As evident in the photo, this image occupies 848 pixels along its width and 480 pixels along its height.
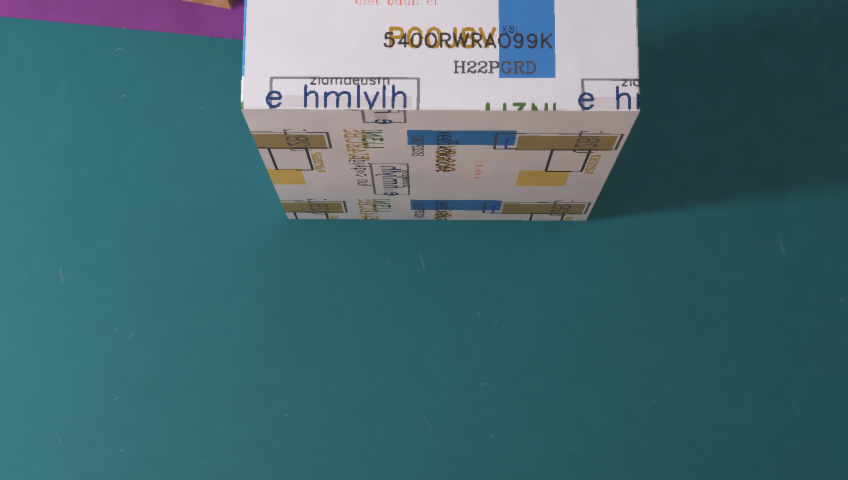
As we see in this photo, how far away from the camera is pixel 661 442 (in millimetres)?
809

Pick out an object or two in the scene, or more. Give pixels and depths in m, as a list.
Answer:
- box (440, 105): 0.623 m

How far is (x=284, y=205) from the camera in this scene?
2.633ft

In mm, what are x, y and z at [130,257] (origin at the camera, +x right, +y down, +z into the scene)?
(-170, 10, 832)

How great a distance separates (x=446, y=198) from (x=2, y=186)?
26.6cm

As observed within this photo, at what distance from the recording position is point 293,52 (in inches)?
24.72

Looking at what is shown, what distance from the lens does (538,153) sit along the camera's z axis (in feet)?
2.269

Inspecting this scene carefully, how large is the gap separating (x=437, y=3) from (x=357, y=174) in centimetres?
13.0

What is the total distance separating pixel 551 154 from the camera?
0.693 meters

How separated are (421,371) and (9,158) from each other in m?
0.273

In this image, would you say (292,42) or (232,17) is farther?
(232,17)

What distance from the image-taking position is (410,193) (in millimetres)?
773

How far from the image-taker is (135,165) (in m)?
0.843

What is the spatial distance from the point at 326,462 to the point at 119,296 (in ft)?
0.504

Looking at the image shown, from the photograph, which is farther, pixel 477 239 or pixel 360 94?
pixel 477 239

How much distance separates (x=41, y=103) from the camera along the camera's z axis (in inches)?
33.51

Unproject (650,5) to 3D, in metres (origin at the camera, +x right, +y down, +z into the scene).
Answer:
(0.136, -0.141, 0.863)

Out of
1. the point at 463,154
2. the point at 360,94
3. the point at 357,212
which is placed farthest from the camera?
the point at 357,212
